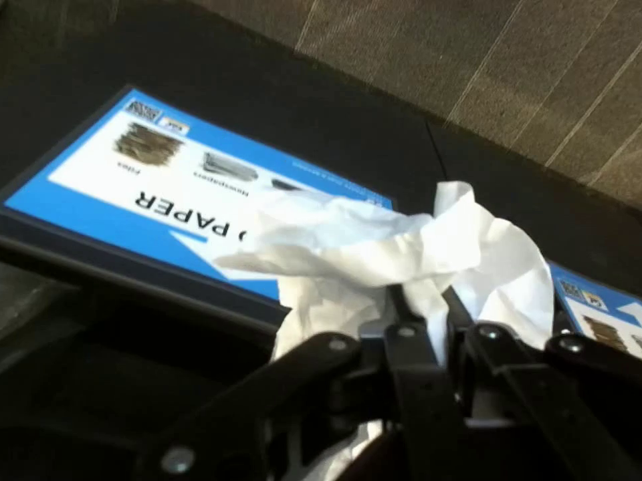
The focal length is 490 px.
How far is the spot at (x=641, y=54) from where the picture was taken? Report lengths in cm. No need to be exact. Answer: 83 centimeters
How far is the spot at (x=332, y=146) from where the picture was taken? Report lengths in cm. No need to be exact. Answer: 57 centimeters
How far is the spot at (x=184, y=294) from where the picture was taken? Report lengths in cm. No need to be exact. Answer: 30 centimeters
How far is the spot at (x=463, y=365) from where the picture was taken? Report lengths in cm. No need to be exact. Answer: 13 centimeters
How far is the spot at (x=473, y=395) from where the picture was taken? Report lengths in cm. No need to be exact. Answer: 13 centimeters
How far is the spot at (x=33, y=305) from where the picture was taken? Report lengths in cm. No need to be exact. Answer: 38 centimeters
